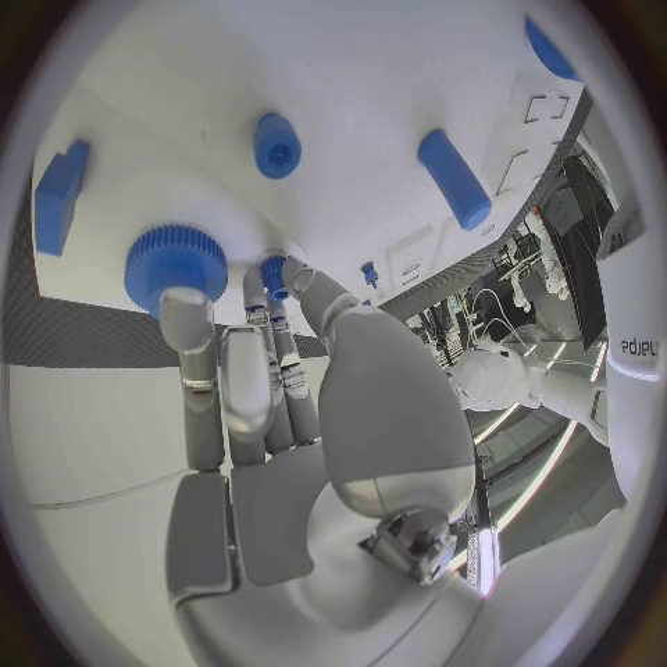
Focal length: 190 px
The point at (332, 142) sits 5.9 centimeters from the camera.
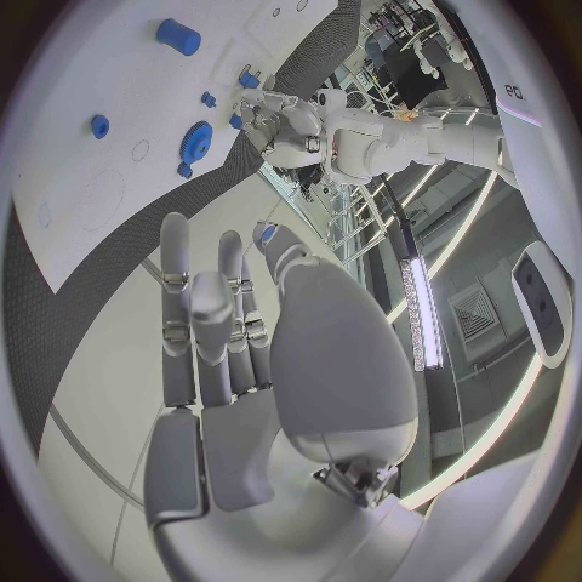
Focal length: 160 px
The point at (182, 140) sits 17.4 centimeters from the camera.
